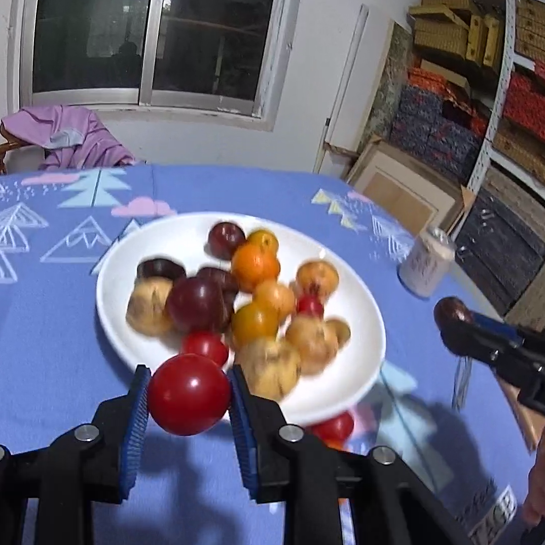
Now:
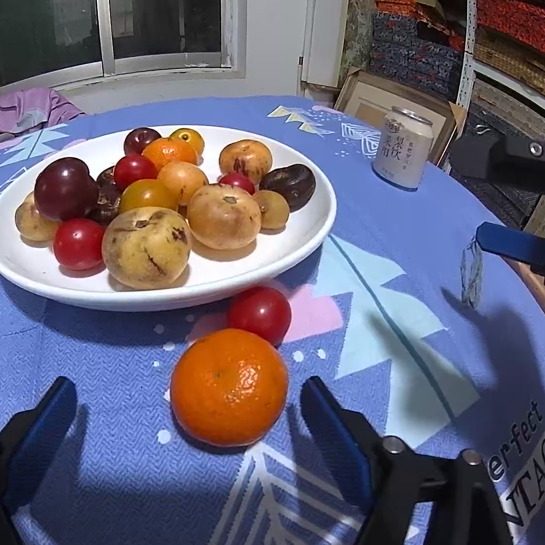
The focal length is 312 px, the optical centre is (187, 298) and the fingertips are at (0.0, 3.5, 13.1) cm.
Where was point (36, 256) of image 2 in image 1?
[150, 350]
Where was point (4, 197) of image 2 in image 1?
[106, 274]
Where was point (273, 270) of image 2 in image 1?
[354, 401]
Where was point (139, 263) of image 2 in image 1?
[271, 388]
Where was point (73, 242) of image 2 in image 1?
[204, 354]
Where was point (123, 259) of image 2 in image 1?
[259, 384]
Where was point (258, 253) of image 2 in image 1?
[334, 378]
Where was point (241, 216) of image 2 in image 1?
[329, 350]
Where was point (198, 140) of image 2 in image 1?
[275, 246]
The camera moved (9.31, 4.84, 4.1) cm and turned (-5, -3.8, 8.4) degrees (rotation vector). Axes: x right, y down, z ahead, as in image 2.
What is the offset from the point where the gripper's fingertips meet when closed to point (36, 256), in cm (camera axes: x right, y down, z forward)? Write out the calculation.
Same point in image 1: (150, 350)
Lens distortion: too large to triangulate
Depth ≈ 19.2 cm
Right of the camera ≈ -10.1 cm
Down from the camera ≈ -2.8 cm
Offset = (right, down, depth) - fingertips = (-10.1, -2.8, 19.2) - (0.0, 3.5, 13.1) = (-10.1, -6.3, 6.1) cm
Between the fingers? no
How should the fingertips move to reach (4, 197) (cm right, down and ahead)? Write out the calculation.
Same point in image 1: (106, 274)
Lens distortion: too large to triangulate
Depth ≈ 21.1 cm
Right of the camera ≈ -14.7 cm
Down from the camera ≈ -8.1 cm
Offset = (right, down, depth) - fingertips = (-14.7, -8.1, 21.1) - (0.0, 3.5, 13.1) = (-14.7, -11.6, 8.0) cm
Between the fingers? no
